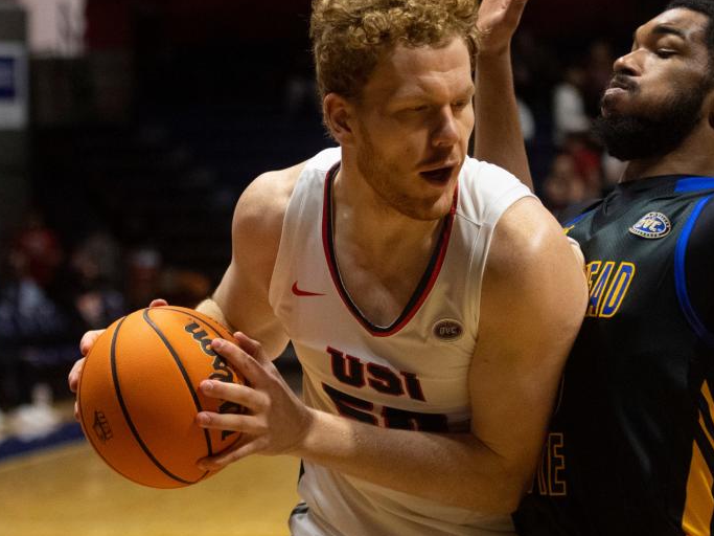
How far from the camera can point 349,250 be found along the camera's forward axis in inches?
110

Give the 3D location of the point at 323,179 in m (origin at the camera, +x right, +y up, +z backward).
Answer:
(-0.06, 0.16, -2.89)

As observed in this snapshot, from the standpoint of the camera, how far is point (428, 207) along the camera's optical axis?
8.61ft

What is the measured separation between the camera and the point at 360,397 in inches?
113

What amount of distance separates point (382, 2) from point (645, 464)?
0.91m

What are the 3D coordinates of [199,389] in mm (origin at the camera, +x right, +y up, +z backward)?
(-249, -193, -2473)

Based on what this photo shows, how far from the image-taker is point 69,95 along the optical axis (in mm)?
21167

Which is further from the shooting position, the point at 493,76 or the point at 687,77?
the point at 493,76

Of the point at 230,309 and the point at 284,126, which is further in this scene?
the point at 284,126

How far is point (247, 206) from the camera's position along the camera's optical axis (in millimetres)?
2941

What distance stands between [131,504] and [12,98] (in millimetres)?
11590

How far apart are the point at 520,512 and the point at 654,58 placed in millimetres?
898

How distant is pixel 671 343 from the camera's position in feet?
8.79

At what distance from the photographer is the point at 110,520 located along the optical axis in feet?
29.6

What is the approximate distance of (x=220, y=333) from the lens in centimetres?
269

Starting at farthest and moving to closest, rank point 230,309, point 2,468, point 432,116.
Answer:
point 2,468 > point 230,309 > point 432,116

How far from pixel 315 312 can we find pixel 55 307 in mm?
12833

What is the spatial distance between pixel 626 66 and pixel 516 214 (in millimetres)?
425

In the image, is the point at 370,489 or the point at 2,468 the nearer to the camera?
the point at 370,489

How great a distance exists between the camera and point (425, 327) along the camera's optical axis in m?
2.71

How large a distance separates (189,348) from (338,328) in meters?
0.33

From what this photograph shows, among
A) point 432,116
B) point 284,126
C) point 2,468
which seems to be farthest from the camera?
point 284,126

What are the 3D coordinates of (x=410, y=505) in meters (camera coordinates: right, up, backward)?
(0.10, -0.44, -2.90)
